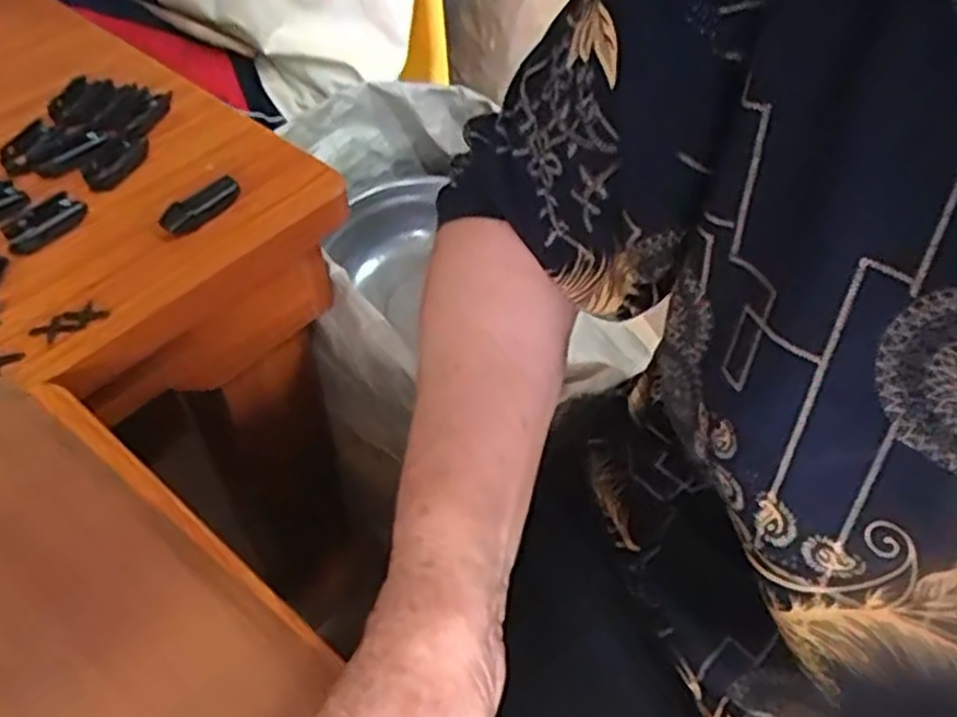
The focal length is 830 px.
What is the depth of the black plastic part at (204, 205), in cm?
50.8
